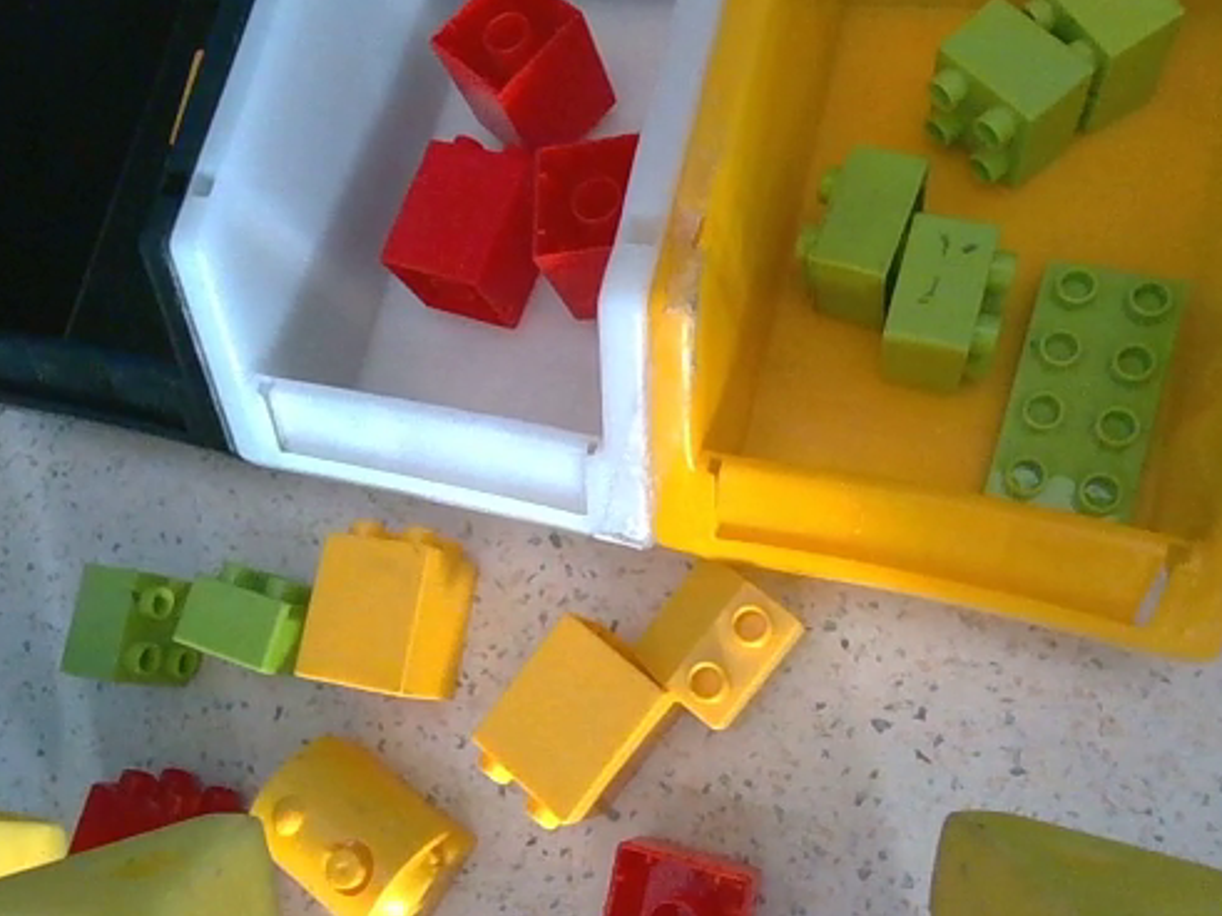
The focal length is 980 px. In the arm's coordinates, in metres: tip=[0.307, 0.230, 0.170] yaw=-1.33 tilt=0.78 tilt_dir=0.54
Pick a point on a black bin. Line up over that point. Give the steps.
Black bin: at (11, 170)
Going straight down, the gripper lands at: (778, 815)
Offset right in the image ≈ -0.226 m
Offset up in the image ≈ 0.196 m
Image right, in the arm's axes = (cos(yaw), sin(yaw)) = (cos(-1.33), sin(-1.33)) = (0.238, -0.971)
Image up, in the arm's axes = (-sin(yaw), cos(yaw)) = (0.971, 0.238)
Move = offset right × image right + offset up × image up = -0.226 × (0.238, -0.971) + 0.196 × (0.971, 0.238) = (0.137, 0.266) m
New position = tip + move = (0.307, 0.230) + (0.137, 0.266) = (0.444, 0.496) m
Length of the move = √(0.137² + 0.266²) = 0.299 m
Lined up before moving (within 0.02 m)? 0.299 ≥ 0.02, so no
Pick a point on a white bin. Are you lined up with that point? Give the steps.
White bin: at (436, 456)
Going straight down, the gripper lands at: (778, 815)
Offset right in the image ≈ -0.076 m
Offset up in the image ≈ 0.087 m
Image right, in the arm's axes = (cos(yaw), sin(yaw)) = (cos(-1.33), sin(-1.33)) = (0.238, -0.971)
Image up, in the arm's axes = (-sin(yaw), cos(yaw)) = (0.971, 0.238)
Move = offset right × image right + offset up × image up = -0.076 × (0.238, -0.971) + 0.087 × (0.971, 0.238) = (0.066, 0.095) m
New position = tip + move = (0.307, 0.230) + (0.066, 0.095) = (0.373, 0.325) m
Length of the move = √(0.066² + 0.095²) = 0.116 m
Lined up (within 0.02 m)? 0.116 ≥ 0.02, so no
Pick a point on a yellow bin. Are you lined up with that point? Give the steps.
Yellow bin: at (932, 546)
Going straight down, the gripper lands at: (778, 815)
Offset right in the image ≈ 0.039 m
Offset up in the image ≈ 0.055 m
Image right, in the arm's axes = (cos(yaw), sin(yaw)) = (cos(-1.33), sin(-1.33)) = (0.238, -0.971)
Image up, in the arm's axes = (-sin(yaw), cos(yaw)) = (0.971, 0.238)
Move = offset right × image right + offset up × image up = 0.039 × (0.238, -0.971) + 0.055 × (0.971, 0.238) = (0.063, -0.025) m
New position = tip + move = (0.307, 0.230) + (0.063, -0.025) = (0.370, 0.205) m
Length of the move = √(0.063² + (-0.025)²) = 0.068 m
Lined up (within 0.02 m)? 0.068 ≥ 0.02, so no
